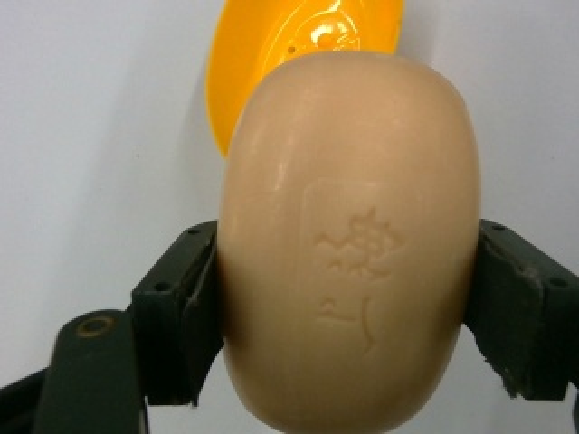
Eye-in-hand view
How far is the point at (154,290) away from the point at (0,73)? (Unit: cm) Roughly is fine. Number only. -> 28
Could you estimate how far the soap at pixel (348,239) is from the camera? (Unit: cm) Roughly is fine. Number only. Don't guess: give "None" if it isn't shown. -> 7
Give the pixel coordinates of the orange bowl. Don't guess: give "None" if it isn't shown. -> (245,55)
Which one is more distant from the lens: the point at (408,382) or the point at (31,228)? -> point at (31,228)
